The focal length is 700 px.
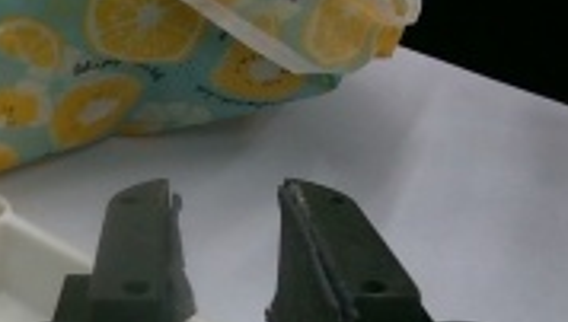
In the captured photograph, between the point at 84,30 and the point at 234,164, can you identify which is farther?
the point at 234,164

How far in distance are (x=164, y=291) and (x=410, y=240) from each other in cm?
27.9

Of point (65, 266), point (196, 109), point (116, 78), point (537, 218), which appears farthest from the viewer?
point (537, 218)

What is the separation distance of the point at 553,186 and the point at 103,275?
1.256 ft

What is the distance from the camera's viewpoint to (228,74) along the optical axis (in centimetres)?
30.9

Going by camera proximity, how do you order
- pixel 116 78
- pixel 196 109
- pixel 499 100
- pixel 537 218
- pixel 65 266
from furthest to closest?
pixel 499 100 > pixel 537 218 > pixel 196 109 > pixel 116 78 > pixel 65 266

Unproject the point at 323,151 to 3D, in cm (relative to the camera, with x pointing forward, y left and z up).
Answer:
(39.4, -2.0, 0.5)

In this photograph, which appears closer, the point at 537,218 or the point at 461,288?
the point at 461,288

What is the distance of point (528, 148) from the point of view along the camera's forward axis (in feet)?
1.486

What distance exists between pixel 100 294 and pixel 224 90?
0.830 feet

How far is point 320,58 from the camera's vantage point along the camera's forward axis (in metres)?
0.295

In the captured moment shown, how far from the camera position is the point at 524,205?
397 millimetres

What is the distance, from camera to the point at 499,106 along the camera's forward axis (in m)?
0.492

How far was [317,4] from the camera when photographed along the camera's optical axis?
0.274 meters

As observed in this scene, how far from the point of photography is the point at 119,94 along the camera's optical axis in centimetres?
29.9

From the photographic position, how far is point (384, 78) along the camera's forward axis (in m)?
0.493

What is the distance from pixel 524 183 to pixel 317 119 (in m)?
0.120

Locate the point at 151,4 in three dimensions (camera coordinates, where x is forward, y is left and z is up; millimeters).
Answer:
(260, 51, 59)

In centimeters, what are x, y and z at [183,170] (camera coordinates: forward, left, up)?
(34.8, 5.2, -0.5)

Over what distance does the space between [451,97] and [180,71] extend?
24.4 cm

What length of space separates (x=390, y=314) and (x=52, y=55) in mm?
213

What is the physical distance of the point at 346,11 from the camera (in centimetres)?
28.5

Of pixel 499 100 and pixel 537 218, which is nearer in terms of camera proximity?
pixel 537 218
